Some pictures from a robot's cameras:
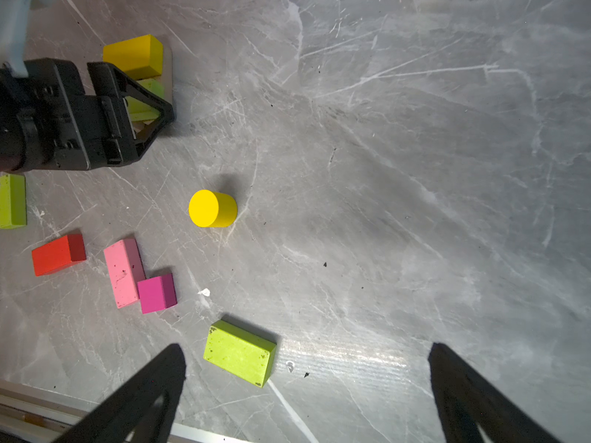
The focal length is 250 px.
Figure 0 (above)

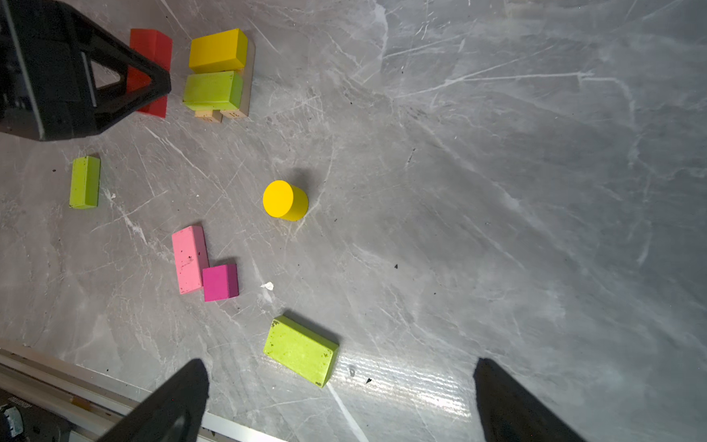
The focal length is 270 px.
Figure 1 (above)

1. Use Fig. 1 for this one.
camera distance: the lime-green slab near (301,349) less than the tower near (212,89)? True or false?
true
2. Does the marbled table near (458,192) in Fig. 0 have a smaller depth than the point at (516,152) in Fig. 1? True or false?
true
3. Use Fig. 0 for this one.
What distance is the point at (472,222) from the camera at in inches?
7.0
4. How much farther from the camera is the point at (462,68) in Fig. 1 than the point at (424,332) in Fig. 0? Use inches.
1.6
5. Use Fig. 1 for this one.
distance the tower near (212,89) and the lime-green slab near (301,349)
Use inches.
9.6
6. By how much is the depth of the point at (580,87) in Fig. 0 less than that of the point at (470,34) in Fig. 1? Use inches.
2.7
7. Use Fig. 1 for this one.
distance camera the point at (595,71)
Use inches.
8.0
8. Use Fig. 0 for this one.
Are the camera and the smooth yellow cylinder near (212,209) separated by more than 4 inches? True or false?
true
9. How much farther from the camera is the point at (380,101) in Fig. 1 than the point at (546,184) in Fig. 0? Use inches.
3.1
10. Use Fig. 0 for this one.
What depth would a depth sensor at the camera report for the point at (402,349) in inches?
7.6
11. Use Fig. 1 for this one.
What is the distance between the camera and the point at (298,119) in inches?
10.4
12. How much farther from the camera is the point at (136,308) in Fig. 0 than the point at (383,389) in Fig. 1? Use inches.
2.1
